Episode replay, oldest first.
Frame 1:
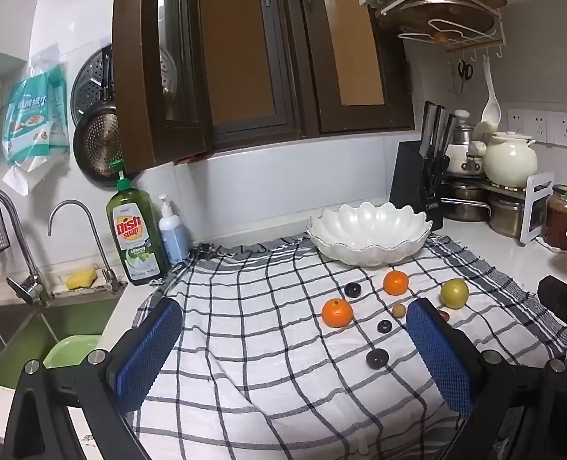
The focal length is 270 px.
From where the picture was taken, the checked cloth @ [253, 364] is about 34 cm away.
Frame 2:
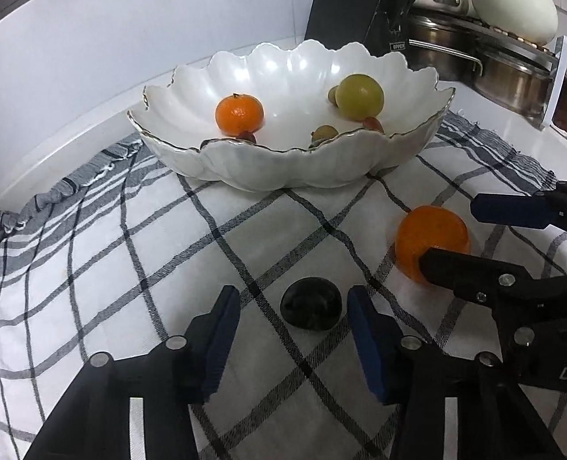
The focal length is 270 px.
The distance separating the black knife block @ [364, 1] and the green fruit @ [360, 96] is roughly 16 cm.
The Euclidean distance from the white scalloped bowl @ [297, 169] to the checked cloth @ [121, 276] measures 14 cm.
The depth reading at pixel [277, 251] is 17 cm.
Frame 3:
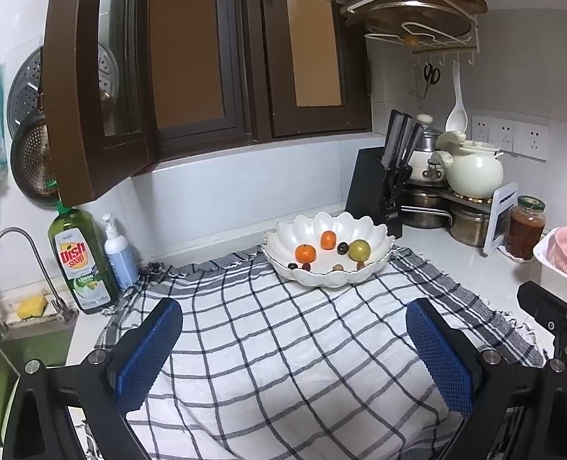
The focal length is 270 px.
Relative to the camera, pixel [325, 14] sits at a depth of 65 cm.
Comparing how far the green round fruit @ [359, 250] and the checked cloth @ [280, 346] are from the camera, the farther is the green round fruit.
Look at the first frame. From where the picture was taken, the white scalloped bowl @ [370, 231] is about 68 cm away.
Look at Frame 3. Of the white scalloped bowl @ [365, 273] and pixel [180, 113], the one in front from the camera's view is the white scalloped bowl @ [365, 273].
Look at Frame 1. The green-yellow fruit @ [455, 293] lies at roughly 35 cm from the camera.
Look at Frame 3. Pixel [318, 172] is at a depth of 74 cm.
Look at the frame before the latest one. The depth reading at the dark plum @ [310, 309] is 12 cm.
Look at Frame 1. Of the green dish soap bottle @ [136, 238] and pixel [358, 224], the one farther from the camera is pixel [358, 224].
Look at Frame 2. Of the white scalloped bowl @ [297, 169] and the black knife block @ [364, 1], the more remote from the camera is the black knife block.
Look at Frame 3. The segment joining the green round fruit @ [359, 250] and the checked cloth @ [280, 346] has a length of 28 cm.
